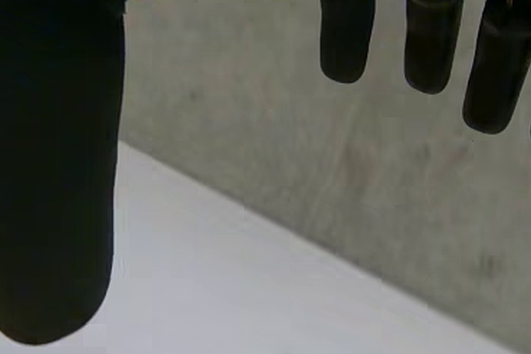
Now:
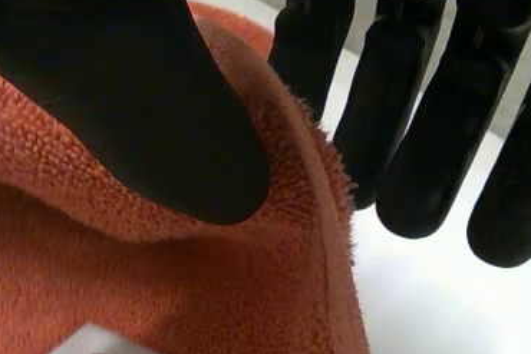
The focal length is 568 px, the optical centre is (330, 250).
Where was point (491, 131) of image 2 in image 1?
[488, 334]
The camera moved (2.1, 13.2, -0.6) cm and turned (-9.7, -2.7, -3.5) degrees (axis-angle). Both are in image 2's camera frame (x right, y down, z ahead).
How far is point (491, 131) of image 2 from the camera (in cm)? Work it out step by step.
In image 1: (488, 334)
Lens distortion: small
With the camera's turn undone = (488, 334) rotated by (9.7, 2.7, 3.5) degrees = (513, 248)
Disparity in y = 248 - 131 = 117 px
Pixels from centre = 248 - 250 = -2 px
Depth = (focal length * move down - pixels from centre * move ahead) / disparity = (568 * 13.2 - (-2) * (-0.6)) / 117 = (7497.6 - 1.2) / 117 = 7496.4 / 117 = 64.1 cm
